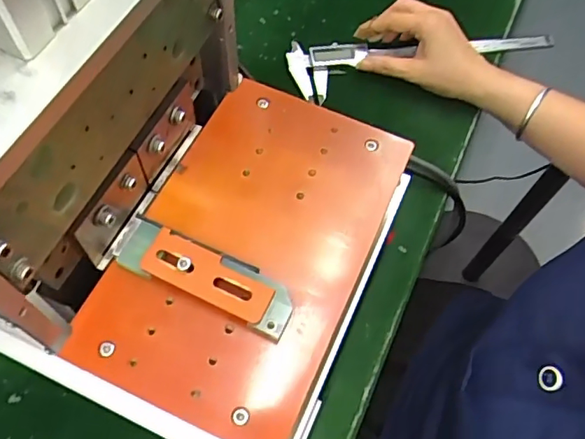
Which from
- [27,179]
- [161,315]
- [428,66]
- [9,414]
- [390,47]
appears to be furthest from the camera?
[390,47]

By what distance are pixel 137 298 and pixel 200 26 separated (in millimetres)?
168

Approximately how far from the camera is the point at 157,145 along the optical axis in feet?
1.093

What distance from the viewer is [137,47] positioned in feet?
0.895

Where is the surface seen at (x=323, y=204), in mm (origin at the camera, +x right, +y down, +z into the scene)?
(21, -10, 363)

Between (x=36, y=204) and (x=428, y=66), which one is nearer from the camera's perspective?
(x=36, y=204)

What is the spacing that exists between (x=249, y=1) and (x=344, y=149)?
11.89 inches

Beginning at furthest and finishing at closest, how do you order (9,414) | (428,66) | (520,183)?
(520,183) > (428,66) > (9,414)

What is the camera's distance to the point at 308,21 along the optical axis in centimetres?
60.4

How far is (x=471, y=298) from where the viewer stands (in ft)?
2.007

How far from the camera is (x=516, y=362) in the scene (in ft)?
0.951

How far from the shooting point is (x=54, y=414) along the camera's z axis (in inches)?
15.56

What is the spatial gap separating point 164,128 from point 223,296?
0.115 metres

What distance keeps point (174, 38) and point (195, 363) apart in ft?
0.608

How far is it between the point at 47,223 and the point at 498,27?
0.680 m

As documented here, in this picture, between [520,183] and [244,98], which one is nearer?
[244,98]

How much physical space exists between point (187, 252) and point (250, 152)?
89 millimetres

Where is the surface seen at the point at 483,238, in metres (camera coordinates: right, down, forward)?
(0.434, 0.042, 1.238)

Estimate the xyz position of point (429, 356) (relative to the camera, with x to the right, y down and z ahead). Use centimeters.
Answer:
(13.9, 13.9, 55.4)

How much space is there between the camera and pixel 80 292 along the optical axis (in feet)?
1.190

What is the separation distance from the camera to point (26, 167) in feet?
0.758

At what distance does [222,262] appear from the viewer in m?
0.323

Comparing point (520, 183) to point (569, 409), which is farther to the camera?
point (520, 183)
